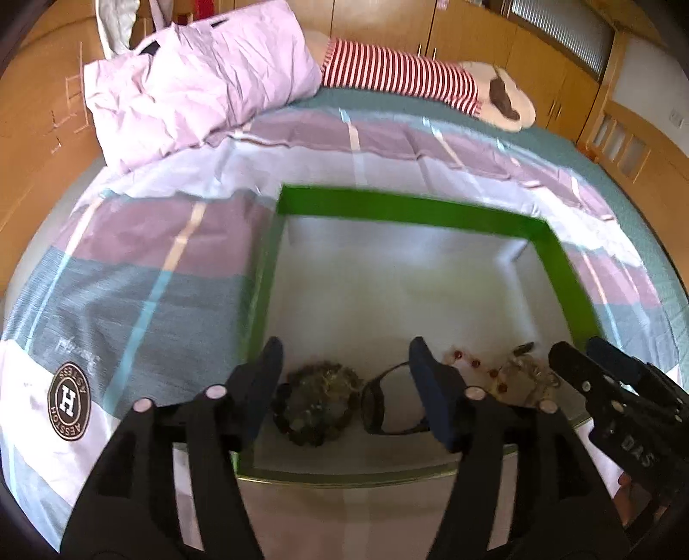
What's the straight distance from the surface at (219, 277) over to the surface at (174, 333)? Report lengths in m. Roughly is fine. 0.07
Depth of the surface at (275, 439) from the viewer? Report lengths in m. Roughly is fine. 0.15
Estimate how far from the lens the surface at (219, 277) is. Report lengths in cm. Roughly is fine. 23
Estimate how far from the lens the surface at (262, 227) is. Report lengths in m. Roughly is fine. 0.27
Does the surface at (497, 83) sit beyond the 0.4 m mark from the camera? Yes.
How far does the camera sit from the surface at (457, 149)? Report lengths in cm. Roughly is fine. 46
